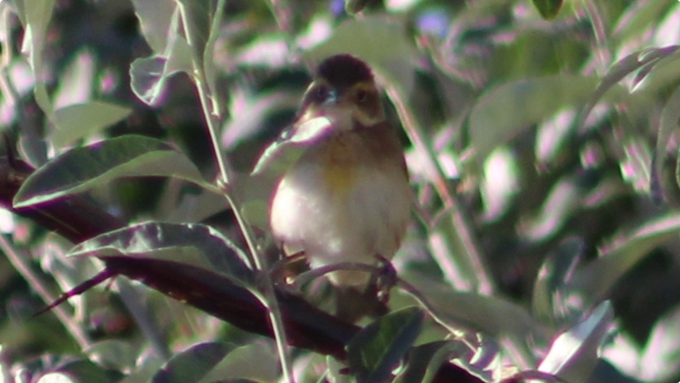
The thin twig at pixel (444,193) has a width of 4 mm.
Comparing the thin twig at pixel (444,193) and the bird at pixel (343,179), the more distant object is the bird.
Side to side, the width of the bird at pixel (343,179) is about 55 mm.
